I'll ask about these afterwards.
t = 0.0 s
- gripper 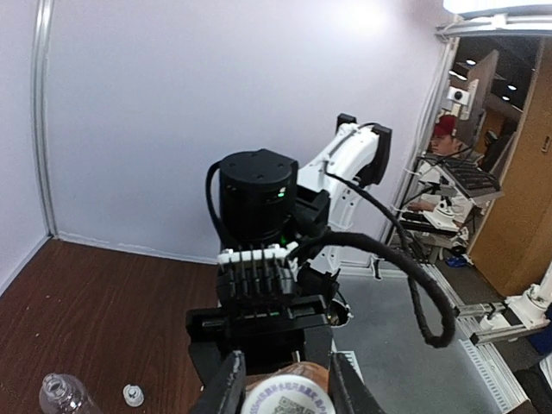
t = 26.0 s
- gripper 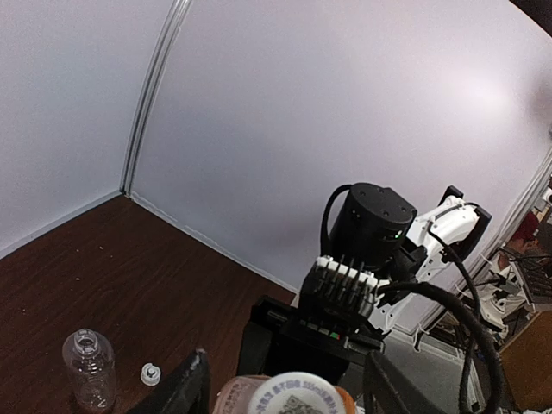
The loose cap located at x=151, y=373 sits 0.39 metres from the camera.
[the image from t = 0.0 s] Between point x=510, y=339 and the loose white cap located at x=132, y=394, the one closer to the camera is the loose white cap located at x=132, y=394.
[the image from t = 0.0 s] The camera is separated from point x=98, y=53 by 0.53 metres.
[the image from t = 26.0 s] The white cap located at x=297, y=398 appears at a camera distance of 0.07 metres.
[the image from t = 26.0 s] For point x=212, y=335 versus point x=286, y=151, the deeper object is point x=286, y=151.
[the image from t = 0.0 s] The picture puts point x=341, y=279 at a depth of 0.80 metres.
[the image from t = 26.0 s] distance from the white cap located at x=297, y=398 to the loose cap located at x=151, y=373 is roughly 0.44 metres
